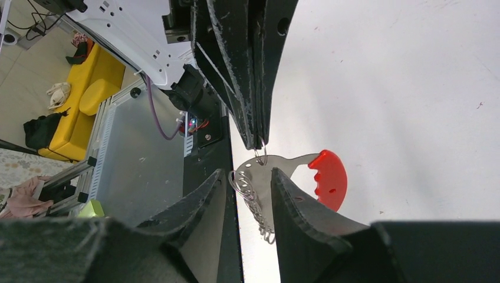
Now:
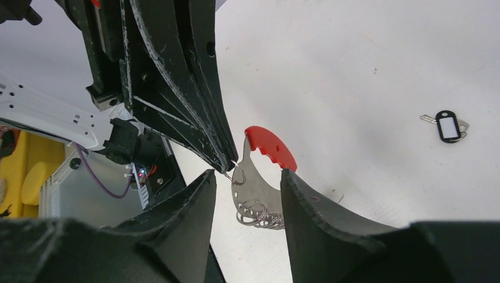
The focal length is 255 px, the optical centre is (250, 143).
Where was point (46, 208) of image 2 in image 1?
[100, 123]
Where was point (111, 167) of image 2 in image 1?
[166, 108]
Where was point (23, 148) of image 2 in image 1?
[92, 62]
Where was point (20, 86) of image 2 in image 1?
[120, 8]
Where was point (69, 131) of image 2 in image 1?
[146, 63]
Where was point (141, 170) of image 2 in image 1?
[192, 120]
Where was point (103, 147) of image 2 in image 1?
[170, 88]
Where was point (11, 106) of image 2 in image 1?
[108, 25]
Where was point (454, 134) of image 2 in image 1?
out of view
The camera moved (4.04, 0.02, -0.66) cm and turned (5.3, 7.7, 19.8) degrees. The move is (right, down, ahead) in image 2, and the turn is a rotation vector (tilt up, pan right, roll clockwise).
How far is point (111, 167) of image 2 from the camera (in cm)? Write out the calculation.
Match in image 1: (166, 108)
Lens distortion: small
Without the rotation = (166, 108) rotated by (-5.3, -7.7, -19.8) degrees = (124, 168)
Shift in x = 124 - 111 = 13 px
Pixels from centre = 124 - 250 = -126 px
Depth = (focal length × move right - pixels from centre × move ahead) / shift = (255 × 4.04 - (-126) × (-0.66)) / 13 = (1030.2 - 83.16) / 13 = 947.04 / 13 = 72.8 cm
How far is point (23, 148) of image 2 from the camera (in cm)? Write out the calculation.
Match in image 1: (92, 62)
Lens distortion: small
Without the rotation = (92, 62) rotated by (-5.3, -7.7, -19.8) degrees = (27, 149)
Shift in x = 27 - 23 = 4 px, too small to triangulate
Depth by eye ≈ 236.9 cm
